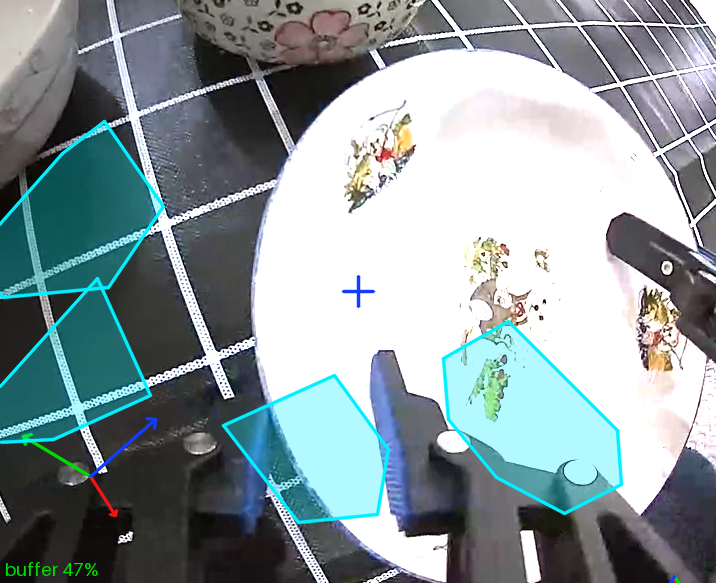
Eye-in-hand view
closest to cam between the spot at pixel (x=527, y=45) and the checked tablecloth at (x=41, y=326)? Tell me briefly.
Looks like the checked tablecloth at (x=41, y=326).
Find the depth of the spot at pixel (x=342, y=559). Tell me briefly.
Maybe 12.1 centimeters.
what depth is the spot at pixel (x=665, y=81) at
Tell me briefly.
Depth: 21.5 centimeters.
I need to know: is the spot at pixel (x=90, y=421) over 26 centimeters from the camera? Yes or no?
No
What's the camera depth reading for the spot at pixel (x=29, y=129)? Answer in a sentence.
Its depth is about 9.0 centimeters.
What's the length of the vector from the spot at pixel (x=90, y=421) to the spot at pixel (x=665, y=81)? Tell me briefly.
Approximately 37.7 centimeters.
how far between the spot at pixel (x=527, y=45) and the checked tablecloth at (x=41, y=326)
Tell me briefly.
Just about 25.2 centimeters.
